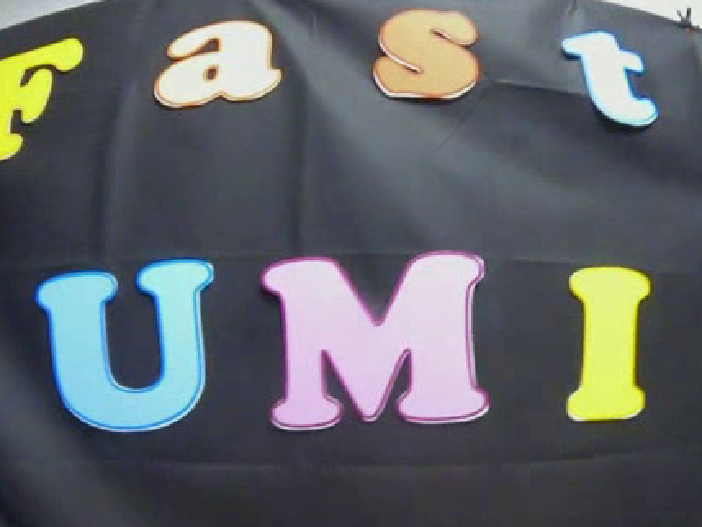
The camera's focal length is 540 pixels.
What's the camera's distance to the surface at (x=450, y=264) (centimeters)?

88.7 cm.

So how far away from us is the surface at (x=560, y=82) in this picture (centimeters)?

101.7 cm.

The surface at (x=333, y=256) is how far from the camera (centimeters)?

88.6 cm.

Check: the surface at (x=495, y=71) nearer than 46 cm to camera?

No.

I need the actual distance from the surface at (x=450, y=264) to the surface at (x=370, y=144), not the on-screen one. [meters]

0.283 m.

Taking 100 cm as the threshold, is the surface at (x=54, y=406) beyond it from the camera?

No.

